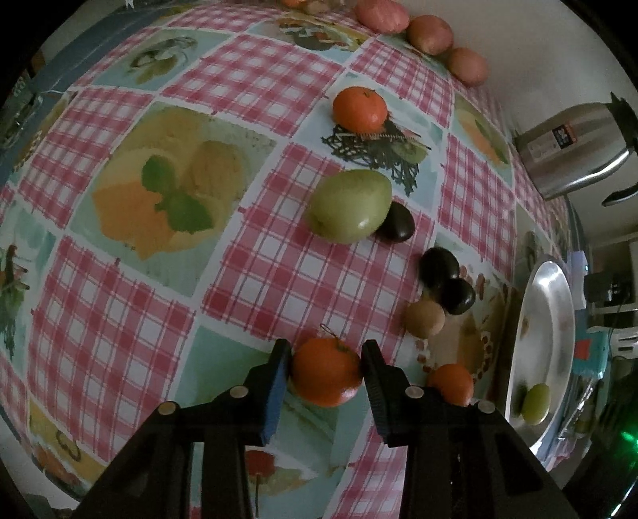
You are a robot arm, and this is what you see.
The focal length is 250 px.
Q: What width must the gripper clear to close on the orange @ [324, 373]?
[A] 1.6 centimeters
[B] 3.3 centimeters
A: B
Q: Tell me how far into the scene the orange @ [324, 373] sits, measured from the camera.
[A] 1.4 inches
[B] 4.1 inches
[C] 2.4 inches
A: B
